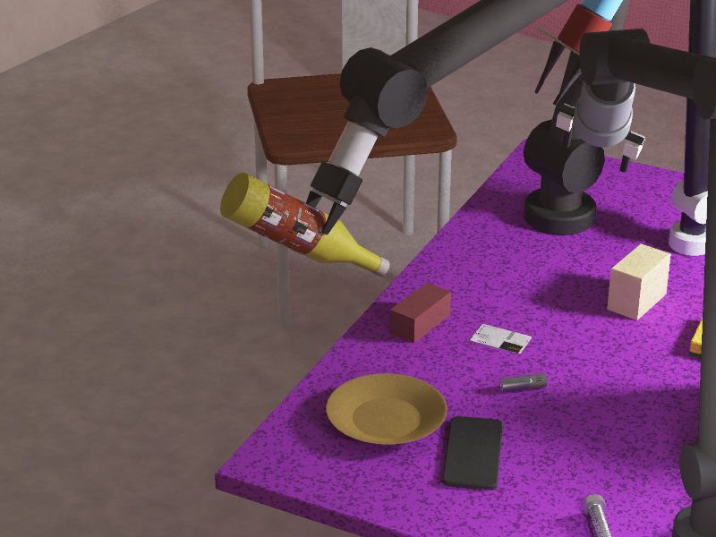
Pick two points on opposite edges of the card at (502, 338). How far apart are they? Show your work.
Physical size ≈ 8.4 cm
Endpoints: (476, 332), (526, 345)
Size in the image = √((526 - 476)² + (345 - 332)²) = 52 px
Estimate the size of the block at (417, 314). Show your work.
Physical size ≈ 11.9 cm
Endpoints: (392, 333), (449, 290)
Size in the image = √((449 - 392)² + (333 - 290)²) = 71 px
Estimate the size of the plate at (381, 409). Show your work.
Physical size ≈ 17.6 cm
Endpoints: (327, 409), (447, 409)
Size in the image = 447 - 327 = 120 px
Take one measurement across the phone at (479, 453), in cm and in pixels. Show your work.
Physical size ≈ 7.5 cm
Endpoints: (446, 450), (499, 455)
Size in the image = √((499 - 446)² + (455 - 450)²) = 53 px
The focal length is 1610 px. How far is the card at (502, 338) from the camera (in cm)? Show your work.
Depth = focal length · physical size / size in the image = 1610 · 8.4 / 52 = 260.1 cm
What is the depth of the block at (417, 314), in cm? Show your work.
Depth = focal length · physical size / size in the image = 1610 · 11.9 / 71 = 269.8 cm
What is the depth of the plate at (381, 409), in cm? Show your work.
Depth = focal length · physical size / size in the image = 1610 · 17.6 / 120 = 236.1 cm
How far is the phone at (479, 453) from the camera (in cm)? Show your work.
Depth = focal length · physical size / size in the image = 1610 · 7.5 / 53 = 227.8 cm
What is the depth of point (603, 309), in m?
2.63
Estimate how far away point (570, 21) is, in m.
2.44
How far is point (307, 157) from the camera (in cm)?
358.9
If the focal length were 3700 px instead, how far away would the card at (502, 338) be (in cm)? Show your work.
Depth = focal length · physical size / size in the image = 3700 · 8.4 / 52 = 597.7 cm
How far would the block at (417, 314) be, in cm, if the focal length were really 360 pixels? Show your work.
Depth = focal length · physical size / size in the image = 360 · 11.9 / 71 = 60.3 cm
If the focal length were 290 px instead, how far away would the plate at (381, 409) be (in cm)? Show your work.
Depth = focal length · physical size / size in the image = 290 · 17.6 / 120 = 42.5 cm
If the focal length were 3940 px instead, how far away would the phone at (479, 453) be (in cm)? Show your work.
Depth = focal length · physical size / size in the image = 3940 · 7.5 / 53 = 557.5 cm
